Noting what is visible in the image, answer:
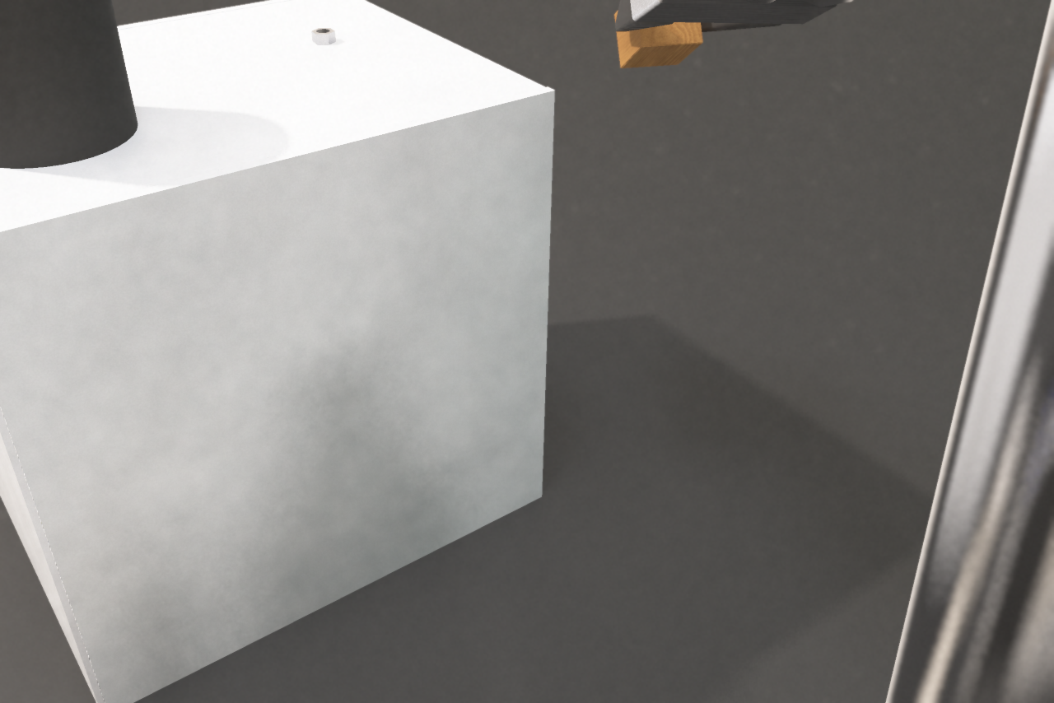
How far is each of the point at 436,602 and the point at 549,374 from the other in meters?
0.267

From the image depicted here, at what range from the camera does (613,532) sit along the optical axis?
71.8 centimetres

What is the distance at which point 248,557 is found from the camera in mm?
598

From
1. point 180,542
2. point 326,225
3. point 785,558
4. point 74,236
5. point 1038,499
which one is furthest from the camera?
point 785,558

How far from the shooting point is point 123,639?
570 mm

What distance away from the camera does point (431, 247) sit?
1.874 feet

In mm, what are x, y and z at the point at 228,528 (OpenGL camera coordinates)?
(-170, -101, -578)

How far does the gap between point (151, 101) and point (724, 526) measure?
46.5 cm

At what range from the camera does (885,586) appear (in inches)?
26.78

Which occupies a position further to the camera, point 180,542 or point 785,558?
point 785,558

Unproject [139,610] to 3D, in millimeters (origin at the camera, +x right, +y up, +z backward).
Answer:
(-216, -145, -567)

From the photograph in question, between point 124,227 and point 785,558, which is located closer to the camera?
point 124,227

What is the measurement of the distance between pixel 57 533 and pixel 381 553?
0.215 m

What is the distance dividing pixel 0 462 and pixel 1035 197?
537 millimetres

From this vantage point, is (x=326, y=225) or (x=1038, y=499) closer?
(x=1038, y=499)

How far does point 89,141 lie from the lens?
485 mm

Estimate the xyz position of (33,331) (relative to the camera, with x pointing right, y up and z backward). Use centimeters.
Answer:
(-22.1, 0.9, -45.4)

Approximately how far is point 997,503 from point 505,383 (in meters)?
0.426

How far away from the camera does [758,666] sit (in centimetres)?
62.5

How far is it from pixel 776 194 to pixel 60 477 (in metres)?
0.883

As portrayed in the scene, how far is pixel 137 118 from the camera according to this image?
20.89 inches

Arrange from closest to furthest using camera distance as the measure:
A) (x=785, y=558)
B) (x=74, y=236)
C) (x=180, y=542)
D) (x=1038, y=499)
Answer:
(x=1038, y=499) → (x=74, y=236) → (x=180, y=542) → (x=785, y=558)

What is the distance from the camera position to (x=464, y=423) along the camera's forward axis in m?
0.658
